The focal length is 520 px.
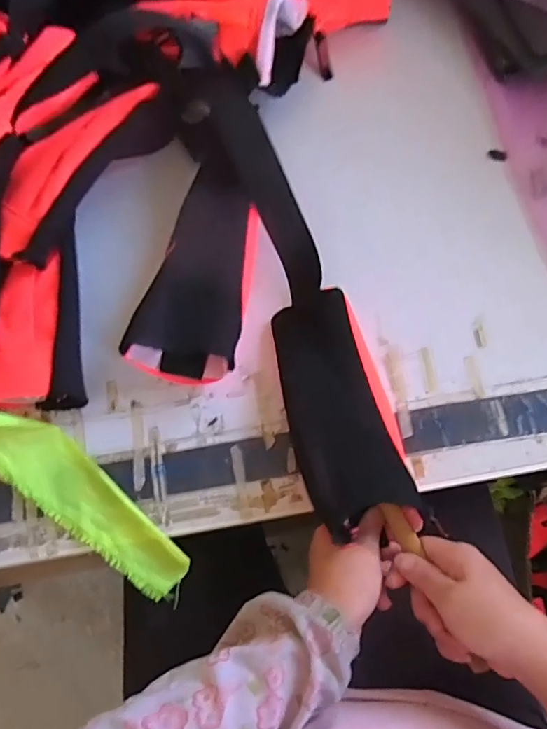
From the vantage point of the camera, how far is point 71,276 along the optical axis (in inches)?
19.71

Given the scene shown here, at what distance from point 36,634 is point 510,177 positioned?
48.47 inches

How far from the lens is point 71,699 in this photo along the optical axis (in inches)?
42.06

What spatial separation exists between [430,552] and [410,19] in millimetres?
548

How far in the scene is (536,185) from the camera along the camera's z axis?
0.530m

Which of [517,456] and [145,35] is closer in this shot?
[517,456]

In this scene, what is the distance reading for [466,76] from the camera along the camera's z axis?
57.7cm

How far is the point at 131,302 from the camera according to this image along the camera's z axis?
1.559ft

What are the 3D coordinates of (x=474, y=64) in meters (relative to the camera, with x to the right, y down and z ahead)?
(0.208, -0.300, 0.575)

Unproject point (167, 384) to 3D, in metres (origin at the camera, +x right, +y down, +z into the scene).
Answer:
(-0.098, 0.023, 0.499)

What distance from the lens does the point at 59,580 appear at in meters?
1.149

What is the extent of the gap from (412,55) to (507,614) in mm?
557

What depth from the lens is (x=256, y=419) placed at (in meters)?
0.477

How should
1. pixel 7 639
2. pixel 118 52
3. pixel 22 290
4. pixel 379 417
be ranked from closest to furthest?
1. pixel 379 417
2. pixel 22 290
3. pixel 118 52
4. pixel 7 639

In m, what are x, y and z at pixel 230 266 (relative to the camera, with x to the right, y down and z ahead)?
(-0.037, -0.082, 0.485)

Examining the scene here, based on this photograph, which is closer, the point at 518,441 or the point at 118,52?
the point at 518,441

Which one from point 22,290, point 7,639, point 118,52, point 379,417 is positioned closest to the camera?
point 379,417

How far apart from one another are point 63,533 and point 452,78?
1.936 feet

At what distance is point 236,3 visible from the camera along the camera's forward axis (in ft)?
1.836

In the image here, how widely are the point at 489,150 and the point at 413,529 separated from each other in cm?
39.2

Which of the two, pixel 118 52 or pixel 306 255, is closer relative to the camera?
pixel 306 255

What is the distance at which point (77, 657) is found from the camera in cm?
109.7

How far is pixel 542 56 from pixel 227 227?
0.353 m
